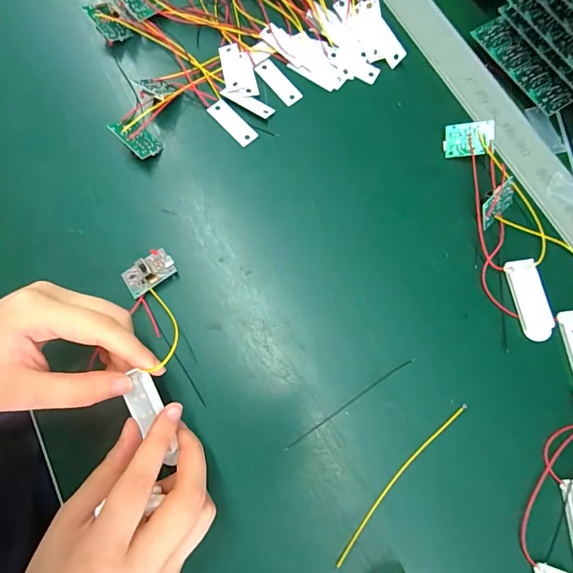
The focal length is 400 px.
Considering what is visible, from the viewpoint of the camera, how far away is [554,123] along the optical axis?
13.58 inches

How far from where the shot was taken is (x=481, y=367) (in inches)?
10.95

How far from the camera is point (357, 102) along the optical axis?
342mm

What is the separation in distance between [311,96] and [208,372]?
241 millimetres

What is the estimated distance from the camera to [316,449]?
0.266 metres

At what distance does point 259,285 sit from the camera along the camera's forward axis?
298 millimetres

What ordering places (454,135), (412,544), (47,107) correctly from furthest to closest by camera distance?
(47,107) → (454,135) → (412,544)

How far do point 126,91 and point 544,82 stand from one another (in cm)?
36.2

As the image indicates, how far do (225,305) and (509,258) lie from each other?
212 millimetres

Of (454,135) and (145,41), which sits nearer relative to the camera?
(454,135)

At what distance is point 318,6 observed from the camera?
351 millimetres

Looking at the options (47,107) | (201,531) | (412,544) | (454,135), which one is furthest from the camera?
(47,107)

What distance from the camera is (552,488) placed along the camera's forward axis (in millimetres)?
257

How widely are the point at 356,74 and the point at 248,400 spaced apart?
283 millimetres

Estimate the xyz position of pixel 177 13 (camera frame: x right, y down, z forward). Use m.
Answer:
(-0.096, -0.241, 0.356)

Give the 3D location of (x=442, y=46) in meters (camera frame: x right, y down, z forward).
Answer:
(0.136, -0.210, 0.354)

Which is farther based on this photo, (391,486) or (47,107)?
(47,107)

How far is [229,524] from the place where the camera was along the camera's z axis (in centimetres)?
25.6

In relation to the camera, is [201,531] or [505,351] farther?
[505,351]

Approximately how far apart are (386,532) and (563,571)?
0.345 feet

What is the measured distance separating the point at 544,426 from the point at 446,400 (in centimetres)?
6.6

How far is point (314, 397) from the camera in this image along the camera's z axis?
27.6 cm

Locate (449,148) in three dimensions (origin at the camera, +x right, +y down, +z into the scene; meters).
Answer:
(0.131, -0.111, 0.323)
